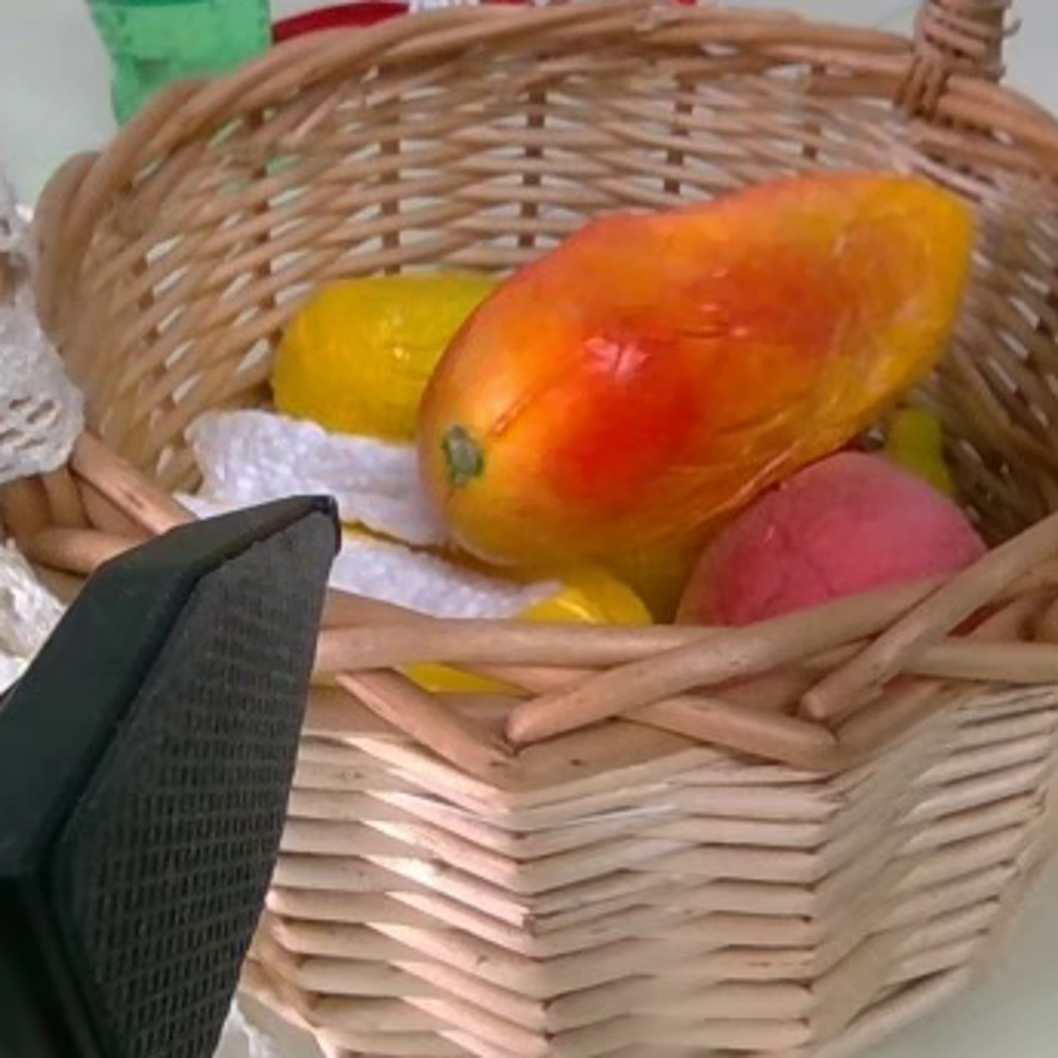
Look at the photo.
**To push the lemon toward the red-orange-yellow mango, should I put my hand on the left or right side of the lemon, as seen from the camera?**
left

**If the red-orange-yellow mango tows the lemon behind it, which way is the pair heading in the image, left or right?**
right

